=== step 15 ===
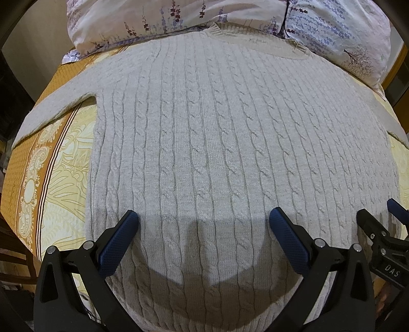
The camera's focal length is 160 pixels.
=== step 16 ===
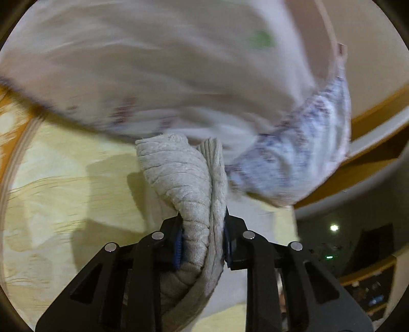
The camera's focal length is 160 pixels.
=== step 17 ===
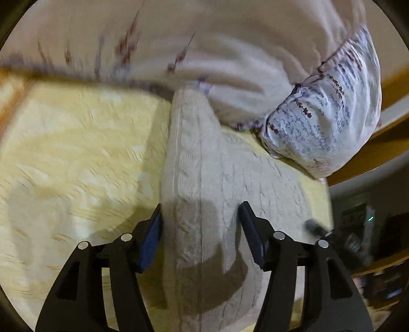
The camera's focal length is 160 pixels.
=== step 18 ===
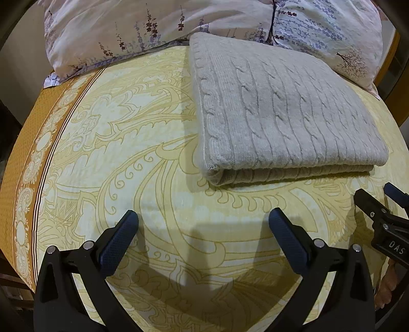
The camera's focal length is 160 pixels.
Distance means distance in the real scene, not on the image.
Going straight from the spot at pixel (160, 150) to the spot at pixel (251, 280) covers 5 inches.
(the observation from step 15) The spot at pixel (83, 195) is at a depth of 5 inches.
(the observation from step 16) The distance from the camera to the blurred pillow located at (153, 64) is 4 inches.
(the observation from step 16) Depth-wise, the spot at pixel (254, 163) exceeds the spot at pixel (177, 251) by 9 inches.
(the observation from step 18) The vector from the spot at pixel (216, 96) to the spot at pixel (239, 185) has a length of 3 inches.
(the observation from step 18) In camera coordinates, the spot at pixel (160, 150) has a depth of 5 inches.
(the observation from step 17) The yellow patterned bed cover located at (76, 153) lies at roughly 4 inches from the camera.
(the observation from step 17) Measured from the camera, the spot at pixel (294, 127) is 9 inches away.
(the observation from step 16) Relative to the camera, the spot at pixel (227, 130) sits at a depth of 9 inches.
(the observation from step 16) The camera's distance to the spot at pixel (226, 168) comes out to 12 inches.
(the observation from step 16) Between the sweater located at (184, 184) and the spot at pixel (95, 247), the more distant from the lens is the spot at pixel (95, 247).
